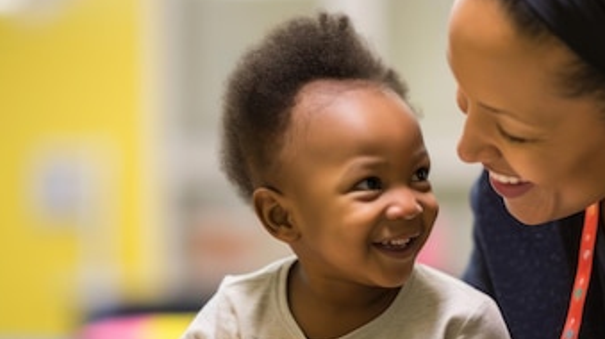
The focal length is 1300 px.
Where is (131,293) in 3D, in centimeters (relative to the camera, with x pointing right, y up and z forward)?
(-66, -48, 505)

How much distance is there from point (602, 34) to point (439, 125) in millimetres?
4049

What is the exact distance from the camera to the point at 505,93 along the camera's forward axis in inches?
40.7

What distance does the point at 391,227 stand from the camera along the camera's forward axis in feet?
3.68

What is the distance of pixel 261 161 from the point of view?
1.22m

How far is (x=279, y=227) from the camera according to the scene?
1.21 metres

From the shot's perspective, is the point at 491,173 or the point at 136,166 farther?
the point at 136,166

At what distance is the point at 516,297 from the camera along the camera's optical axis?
131 centimetres

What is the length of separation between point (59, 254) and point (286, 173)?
4156 mm

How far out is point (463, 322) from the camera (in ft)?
3.78

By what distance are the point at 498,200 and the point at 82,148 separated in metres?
4.10

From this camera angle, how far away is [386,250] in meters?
1.13

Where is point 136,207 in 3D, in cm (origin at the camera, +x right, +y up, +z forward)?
(-66, -15, 517)

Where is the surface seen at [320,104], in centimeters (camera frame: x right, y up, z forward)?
(2, 6, 117)

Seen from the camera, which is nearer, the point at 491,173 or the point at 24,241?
the point at 491,173

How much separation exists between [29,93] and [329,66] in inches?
169

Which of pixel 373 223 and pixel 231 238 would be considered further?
pixel 231 238

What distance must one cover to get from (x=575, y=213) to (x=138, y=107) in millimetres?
4158

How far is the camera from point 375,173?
1140 mm

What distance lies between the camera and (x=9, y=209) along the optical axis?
17.4 feet

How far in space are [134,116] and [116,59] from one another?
25 cm
